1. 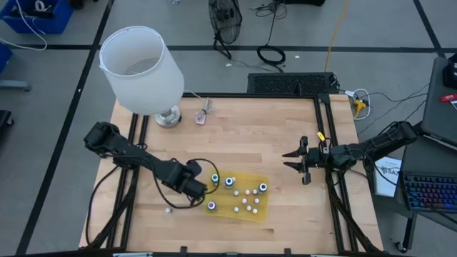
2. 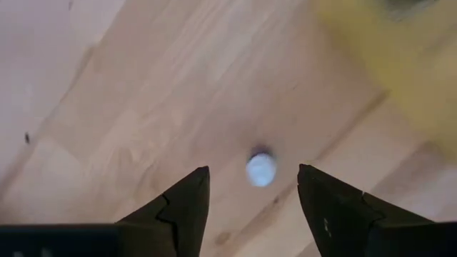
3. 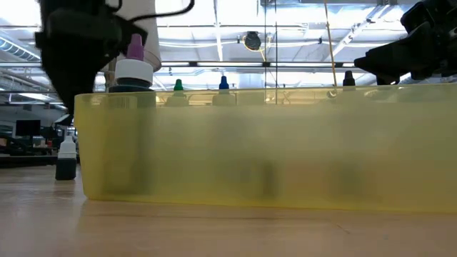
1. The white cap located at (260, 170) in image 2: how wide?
Roughly 2.0 cm
